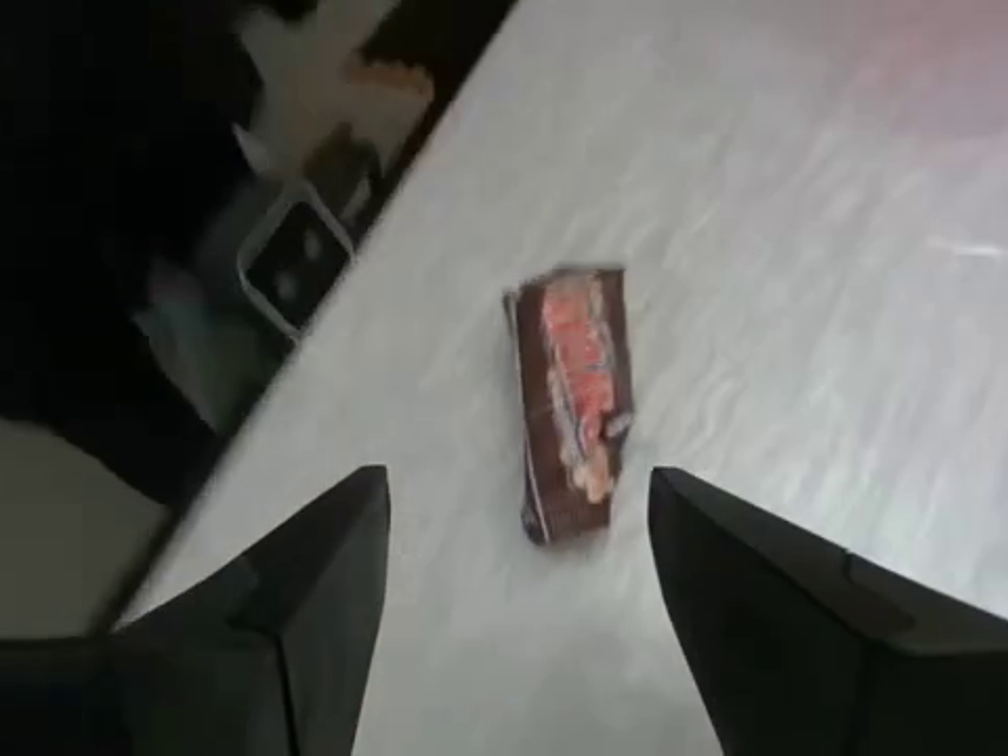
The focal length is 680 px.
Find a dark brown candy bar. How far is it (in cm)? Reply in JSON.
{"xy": [565, 307], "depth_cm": 20.3}
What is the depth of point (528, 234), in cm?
25.1
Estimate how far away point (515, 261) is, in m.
0.25
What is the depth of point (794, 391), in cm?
19.7
